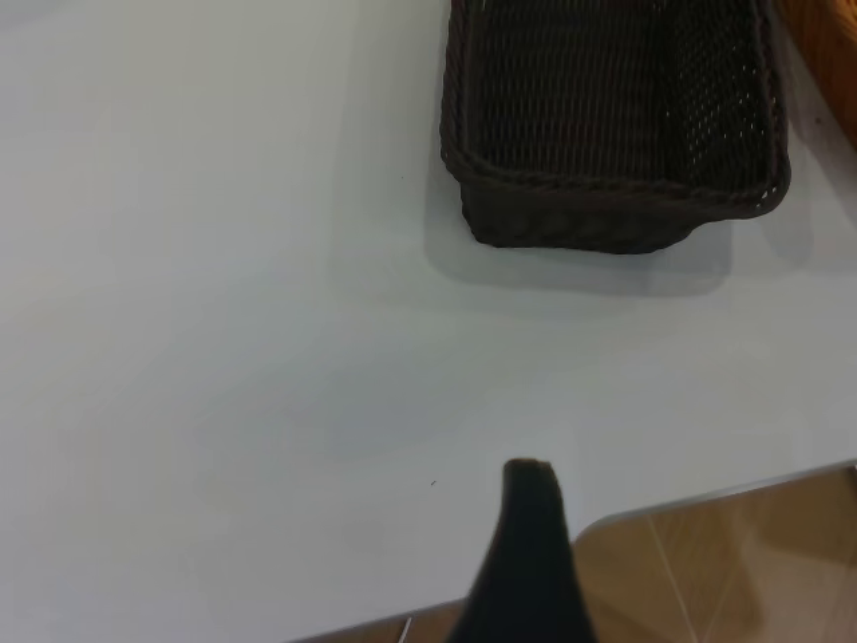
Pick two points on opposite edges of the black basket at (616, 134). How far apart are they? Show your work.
True span: about 19.3 cm
Opposite edges: (439, 127), (786, 127)
Span in the image = 786 - 439 = 347 px
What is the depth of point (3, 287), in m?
0.534
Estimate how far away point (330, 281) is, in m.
0.541
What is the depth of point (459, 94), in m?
0.456
